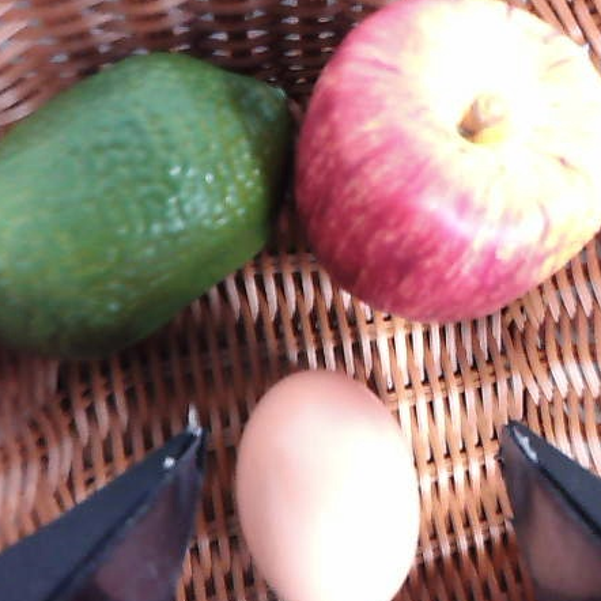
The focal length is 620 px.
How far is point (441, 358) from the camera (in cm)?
18.3
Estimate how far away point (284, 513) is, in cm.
14.2
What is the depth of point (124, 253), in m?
0.12
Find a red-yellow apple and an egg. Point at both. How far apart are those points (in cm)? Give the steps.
Red-yellow apple: at (458, 146), depth: about 11.5 cm
Egg: at (325, 486), depth: about 14.1 cm
Offset across the image: about 7.6 cm
Depth offset = 14.1 - 11.5 = 2.6 cm
Straight-line distance = sqrt(offset across the image^2 + depth offset^2) = sqrt(7.6^2 + 2.6^2) = 8.0 cm
